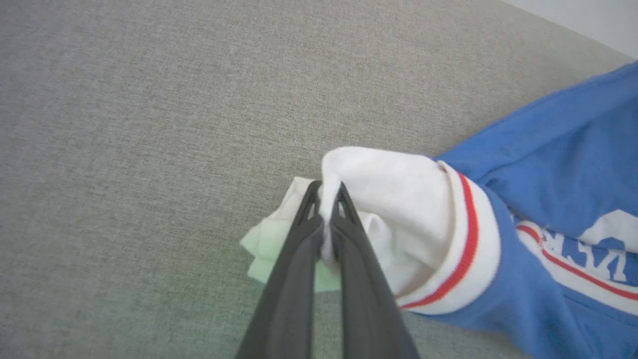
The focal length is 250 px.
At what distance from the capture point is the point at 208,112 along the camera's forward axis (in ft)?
0.468

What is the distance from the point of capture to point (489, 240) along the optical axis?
0.093 m

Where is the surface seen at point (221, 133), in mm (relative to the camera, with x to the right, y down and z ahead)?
(-55, -21, 139)

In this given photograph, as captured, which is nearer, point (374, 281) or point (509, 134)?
point (374, 281)

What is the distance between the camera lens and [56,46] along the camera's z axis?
5.73 inches

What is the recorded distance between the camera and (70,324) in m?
0.098

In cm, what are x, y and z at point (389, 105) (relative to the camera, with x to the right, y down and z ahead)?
(4.9, -4.4, 16.6)

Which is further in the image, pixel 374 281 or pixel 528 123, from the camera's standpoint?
pixel 528 123

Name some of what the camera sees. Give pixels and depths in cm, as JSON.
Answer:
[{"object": "white sleeve", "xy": [394, 199], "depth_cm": 10.3}]

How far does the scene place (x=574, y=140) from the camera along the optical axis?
5.74 inches

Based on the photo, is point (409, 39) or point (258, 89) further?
point (409, 39)

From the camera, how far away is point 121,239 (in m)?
0.112

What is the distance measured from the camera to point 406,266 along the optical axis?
0.334 ft

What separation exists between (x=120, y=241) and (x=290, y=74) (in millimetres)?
134

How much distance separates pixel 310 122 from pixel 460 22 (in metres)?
0.197

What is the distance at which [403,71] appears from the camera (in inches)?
7.19

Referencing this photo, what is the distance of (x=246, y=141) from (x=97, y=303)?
102mm

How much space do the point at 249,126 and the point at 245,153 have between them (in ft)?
0.058
